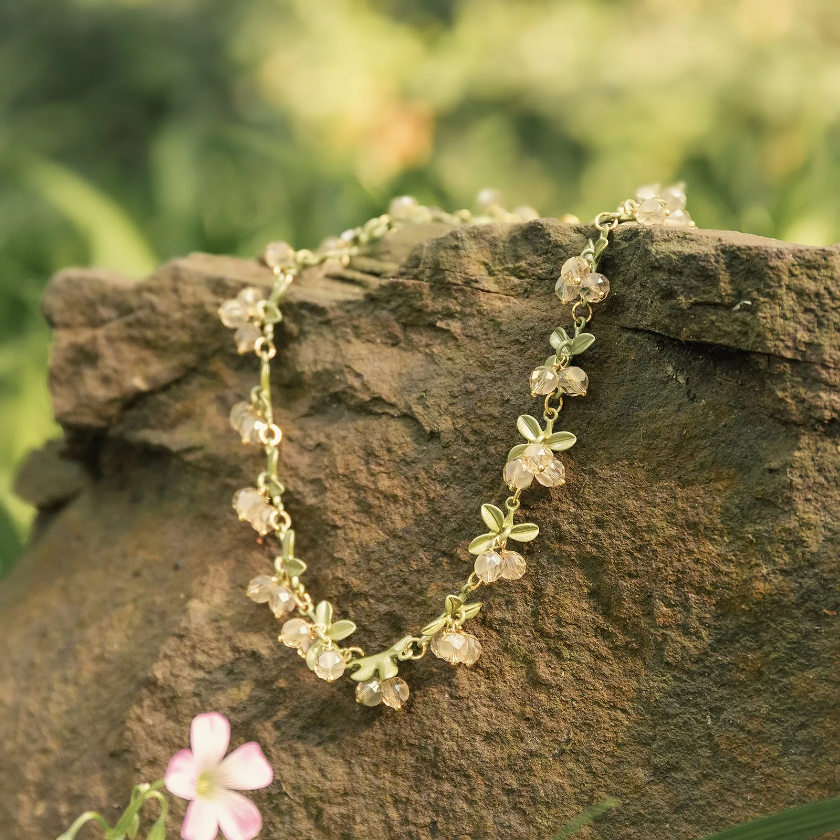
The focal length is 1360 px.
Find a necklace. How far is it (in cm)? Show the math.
Location: (516, 466)
Edges: (306, 663), (537, 214)
Apparent span = √((537 - 306)² + (663 - 214)²) = 505 px
Physical span ≈ 13.7 cm
Depth = focal length × physical span / apparent span = 1360 × 13.7 / 505 = 36.9 cm
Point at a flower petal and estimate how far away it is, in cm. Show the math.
Location: (209, 738)
Edges: (205, 768), (212, 712)
Apparent span = √((212 - 205)² + (768 - 712)²) = 56 px
Physical span ≈ 1.4 cm
Depth = focal length × physical span / apparent span = 1360 × 1.4 / 56 = 34.0 cm
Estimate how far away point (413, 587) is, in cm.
37.2
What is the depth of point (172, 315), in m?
0.429
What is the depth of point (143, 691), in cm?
38.1
